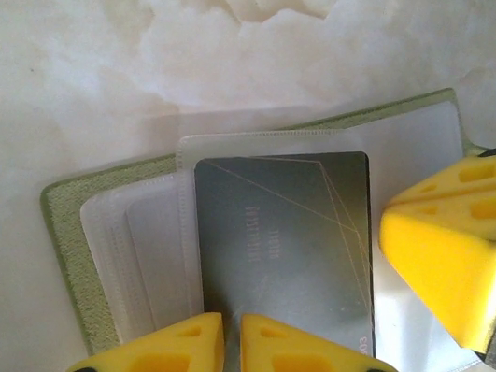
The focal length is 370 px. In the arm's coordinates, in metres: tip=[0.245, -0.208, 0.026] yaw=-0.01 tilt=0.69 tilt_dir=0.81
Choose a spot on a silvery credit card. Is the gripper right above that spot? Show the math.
Silvery credit card: at (285, 242)
Where the gripper would land: (224, 327)
Gap right in the picture ≈ 0.016 m
Gap up in the picture ≈ 0.022 m
Picture right, in the arm's axes = (cos(yaw), sin(yaw)) = (cos(-0.01), sin(-0.01)) = (1.000, -0.010)
Picture up, in the arm's axes = (-sin(yaw), cos(yaw)) = (0.010, 1.000)
Move = gap right × picture right + gap up × picture up = 0.016 × (1.000, -0.010) + 0.022 × (0.010, 1.000) = (0.016, 0.022) m
Goal = tip + move = (0.245, -0.208) + (0.016, 0.022) = (0.261, -0.186) m
Length of the move = √(0.016² + 0.022²) = 0.027 m
Lined up (within 0.02 m)? 0.027 ≥ 0.02, so no
